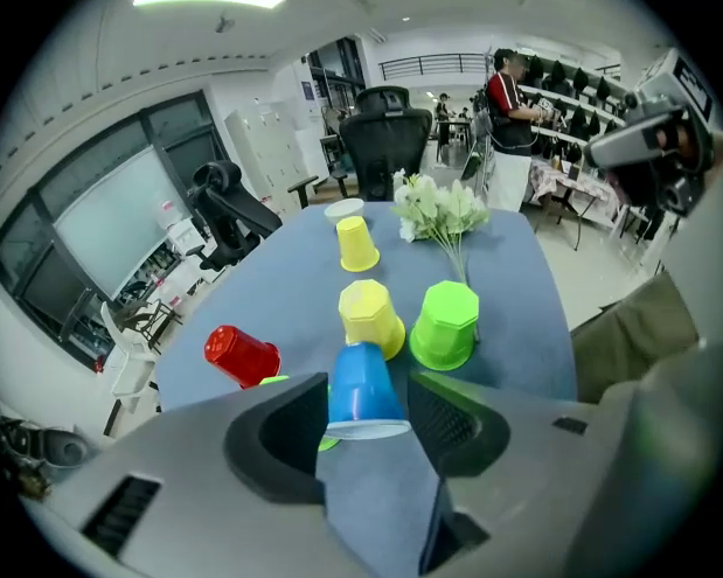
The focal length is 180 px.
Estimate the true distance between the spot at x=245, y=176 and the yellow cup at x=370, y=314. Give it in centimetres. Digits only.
329.8

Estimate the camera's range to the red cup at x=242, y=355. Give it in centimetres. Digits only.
17.1

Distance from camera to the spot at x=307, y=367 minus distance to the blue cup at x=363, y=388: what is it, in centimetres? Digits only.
8.6

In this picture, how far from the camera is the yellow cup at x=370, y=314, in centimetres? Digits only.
15.1

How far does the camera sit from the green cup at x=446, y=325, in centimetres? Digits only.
13.1

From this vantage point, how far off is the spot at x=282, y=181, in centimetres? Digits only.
238.0

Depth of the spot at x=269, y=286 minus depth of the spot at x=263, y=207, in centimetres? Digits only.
-68.7

